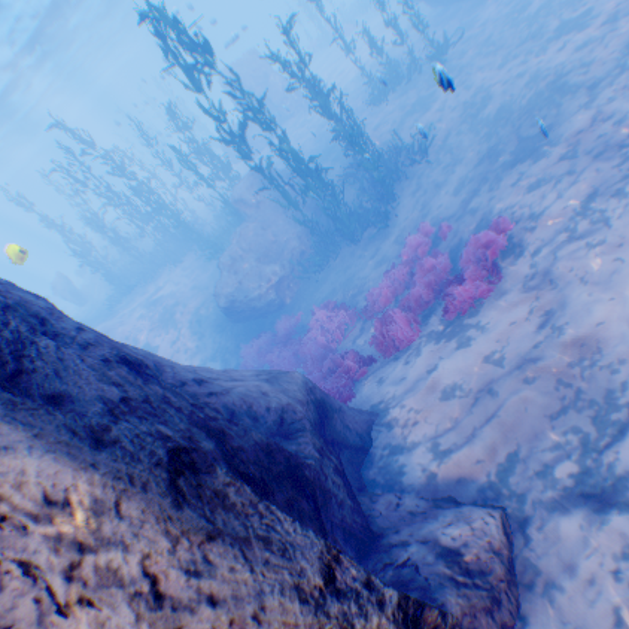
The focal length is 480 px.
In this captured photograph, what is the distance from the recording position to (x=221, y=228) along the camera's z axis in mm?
22751

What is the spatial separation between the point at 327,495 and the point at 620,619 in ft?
9.79

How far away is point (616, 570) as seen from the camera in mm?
4458

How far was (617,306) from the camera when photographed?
659 centimetres

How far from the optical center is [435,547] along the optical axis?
476cm

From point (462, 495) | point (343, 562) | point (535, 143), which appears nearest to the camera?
point (343, 562)

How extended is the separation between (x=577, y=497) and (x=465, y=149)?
11133mm

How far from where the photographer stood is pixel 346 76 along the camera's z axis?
95.1ft

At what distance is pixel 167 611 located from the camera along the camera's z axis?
2.31 meters

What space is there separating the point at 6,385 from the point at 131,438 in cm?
106

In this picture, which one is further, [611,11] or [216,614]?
[611,11]

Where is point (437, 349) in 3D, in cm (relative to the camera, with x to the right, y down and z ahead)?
(229, 67, 866)

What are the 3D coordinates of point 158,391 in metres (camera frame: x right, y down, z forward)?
(-1.43, 0.73, 4.49)

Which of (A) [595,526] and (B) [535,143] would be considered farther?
(B) [535,143]

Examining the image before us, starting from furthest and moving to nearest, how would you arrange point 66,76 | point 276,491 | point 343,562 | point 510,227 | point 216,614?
point 66,76 > point 510,227 > point 276,491 > point 343,562 > point 216,614

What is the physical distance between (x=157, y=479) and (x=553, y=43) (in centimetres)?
1588

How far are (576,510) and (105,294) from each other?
32371mm

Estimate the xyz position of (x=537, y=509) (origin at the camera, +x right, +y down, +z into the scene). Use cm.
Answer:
(264, 230, 535)

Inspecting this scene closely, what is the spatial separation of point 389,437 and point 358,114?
1844cm

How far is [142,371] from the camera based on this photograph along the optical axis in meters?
4.91

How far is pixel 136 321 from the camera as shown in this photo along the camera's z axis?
74.9 ft

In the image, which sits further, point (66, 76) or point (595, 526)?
point (66, 76)

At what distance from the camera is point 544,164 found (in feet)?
33.8
